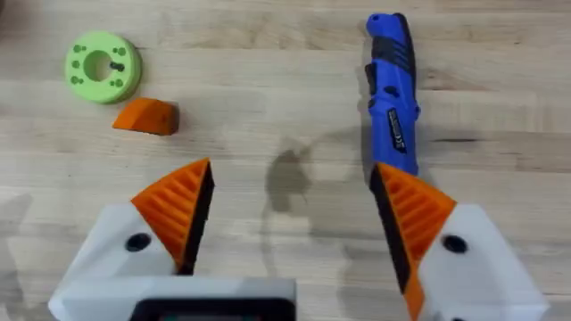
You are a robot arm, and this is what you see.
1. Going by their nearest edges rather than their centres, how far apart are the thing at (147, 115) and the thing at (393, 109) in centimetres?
22.5
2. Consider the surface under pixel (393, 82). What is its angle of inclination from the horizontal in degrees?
10
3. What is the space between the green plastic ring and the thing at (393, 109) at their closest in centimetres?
27.0
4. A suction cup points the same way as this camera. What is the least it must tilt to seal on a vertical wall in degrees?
85
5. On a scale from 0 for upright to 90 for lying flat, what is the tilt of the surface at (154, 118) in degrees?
6
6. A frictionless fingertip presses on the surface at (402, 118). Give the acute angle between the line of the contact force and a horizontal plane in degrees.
73
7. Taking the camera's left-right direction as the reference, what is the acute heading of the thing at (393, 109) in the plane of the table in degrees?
88
